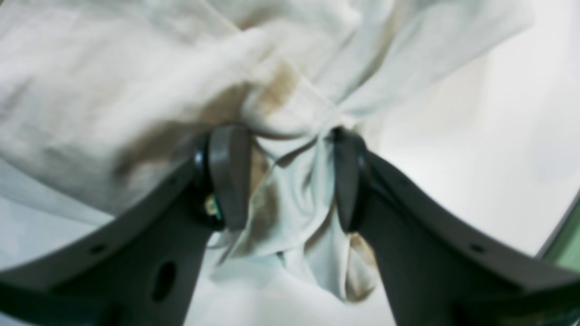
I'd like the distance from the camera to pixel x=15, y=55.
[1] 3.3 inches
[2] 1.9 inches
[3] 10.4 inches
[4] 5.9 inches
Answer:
1
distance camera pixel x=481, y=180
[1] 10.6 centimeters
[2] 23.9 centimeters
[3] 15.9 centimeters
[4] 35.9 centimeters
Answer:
3
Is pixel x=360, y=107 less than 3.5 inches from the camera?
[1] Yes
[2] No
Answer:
2
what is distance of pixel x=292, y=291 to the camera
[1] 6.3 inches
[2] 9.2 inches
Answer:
1
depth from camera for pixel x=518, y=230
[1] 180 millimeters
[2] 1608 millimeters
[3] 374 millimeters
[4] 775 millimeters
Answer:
1
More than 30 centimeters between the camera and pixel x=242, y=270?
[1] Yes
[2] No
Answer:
2
